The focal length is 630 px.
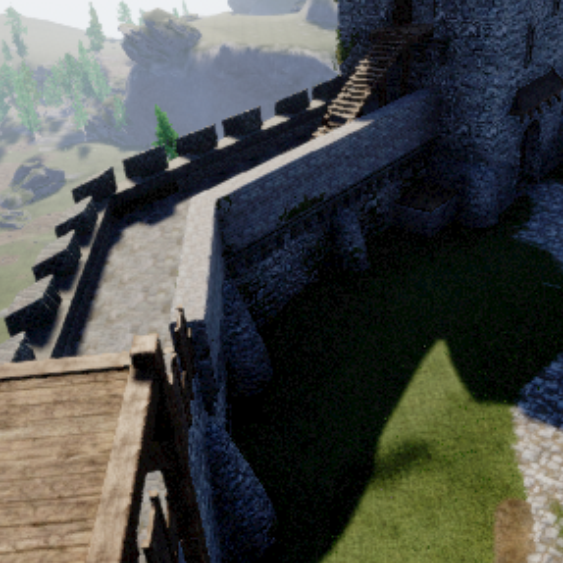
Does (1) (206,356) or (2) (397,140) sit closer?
(1) (206,356)

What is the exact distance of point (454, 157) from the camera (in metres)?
35.4

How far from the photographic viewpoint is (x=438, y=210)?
112ft

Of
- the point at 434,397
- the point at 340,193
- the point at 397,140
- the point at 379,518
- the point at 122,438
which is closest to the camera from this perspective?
the point at 122,438

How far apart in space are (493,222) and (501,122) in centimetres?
526

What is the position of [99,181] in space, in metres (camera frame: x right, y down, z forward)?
(-7.13, -3.87, 24.41)

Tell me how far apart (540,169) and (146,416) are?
39175mm

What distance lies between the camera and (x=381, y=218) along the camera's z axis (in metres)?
34.5

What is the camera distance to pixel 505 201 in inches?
1427

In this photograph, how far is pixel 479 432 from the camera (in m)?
22.0

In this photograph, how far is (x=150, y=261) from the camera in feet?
73.2

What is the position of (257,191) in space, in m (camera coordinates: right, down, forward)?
(-0.99, -3.63, 25.62)

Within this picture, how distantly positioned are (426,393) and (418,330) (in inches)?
153

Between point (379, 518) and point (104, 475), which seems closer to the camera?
point (104, 475)

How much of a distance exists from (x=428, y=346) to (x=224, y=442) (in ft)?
36.6

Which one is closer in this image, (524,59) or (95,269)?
(95,269)

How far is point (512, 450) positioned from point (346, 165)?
1483 centimetres

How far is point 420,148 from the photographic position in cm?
3473

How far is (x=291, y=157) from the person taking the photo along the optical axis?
27.1m

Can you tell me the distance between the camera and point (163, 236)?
23963mm

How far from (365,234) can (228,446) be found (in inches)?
701

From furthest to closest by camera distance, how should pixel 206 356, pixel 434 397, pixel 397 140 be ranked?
1. pixel 397 140
2. pixel 434 397
3. pixel 206 356

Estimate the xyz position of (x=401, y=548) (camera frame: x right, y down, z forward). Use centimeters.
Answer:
(375, 844, 1962)
